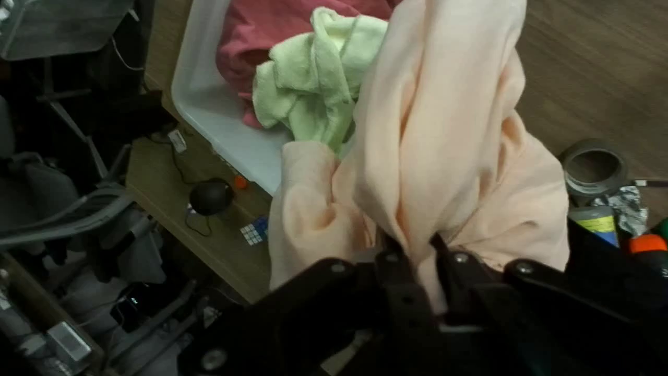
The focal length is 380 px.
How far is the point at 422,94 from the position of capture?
132mm

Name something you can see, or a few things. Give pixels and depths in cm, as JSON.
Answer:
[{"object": "green cloth", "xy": [319, 73], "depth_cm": 43.9}, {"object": "pink cloth", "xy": [260, 26], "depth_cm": 48.8}]

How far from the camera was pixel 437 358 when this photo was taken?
7.5cm

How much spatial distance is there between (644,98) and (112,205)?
6.158ft

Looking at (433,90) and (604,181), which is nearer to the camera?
(433,90)

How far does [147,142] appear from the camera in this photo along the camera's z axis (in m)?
1.16

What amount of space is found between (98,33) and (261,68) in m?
2.10

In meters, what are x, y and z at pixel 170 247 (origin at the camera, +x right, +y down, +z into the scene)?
(-1.018, 0.353, 2.371)

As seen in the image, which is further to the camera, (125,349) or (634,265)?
(125,349)

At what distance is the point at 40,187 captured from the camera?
2099 millimetres

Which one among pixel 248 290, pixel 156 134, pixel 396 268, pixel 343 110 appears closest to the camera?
pixel 396 268

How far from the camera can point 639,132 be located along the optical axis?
2.000ft

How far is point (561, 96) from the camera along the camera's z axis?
64.1cm

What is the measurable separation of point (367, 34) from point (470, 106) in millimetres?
313

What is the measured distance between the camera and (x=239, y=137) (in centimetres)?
55.0

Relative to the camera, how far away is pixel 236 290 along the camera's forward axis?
1.27m

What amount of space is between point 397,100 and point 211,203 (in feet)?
3.14

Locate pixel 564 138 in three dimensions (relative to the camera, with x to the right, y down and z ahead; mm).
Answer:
(397, -89, 663)
